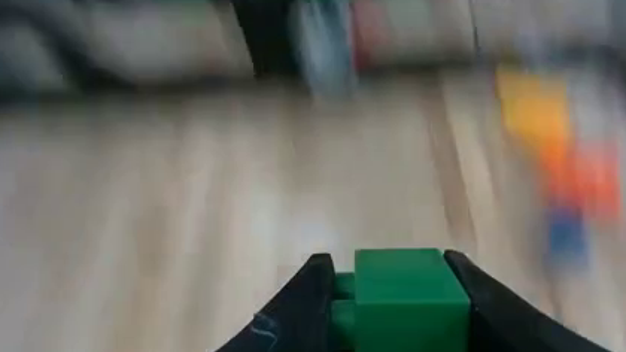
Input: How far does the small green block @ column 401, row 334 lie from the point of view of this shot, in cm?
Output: 7.9 centimeters.
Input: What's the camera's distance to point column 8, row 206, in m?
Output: 0.479 meters.
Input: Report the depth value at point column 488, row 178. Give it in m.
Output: 0.425 meters.
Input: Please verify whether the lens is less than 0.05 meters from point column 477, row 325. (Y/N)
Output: N.
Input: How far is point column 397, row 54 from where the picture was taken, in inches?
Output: 20.8 inches.
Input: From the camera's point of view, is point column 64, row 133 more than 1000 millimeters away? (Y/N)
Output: N.
